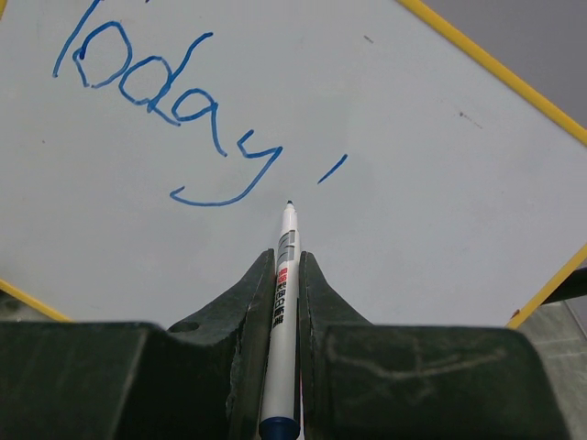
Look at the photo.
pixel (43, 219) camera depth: 22 centimetres
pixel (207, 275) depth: 23 centimetres
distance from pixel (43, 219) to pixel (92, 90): 8 centimetres
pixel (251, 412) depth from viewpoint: 8 centimetres
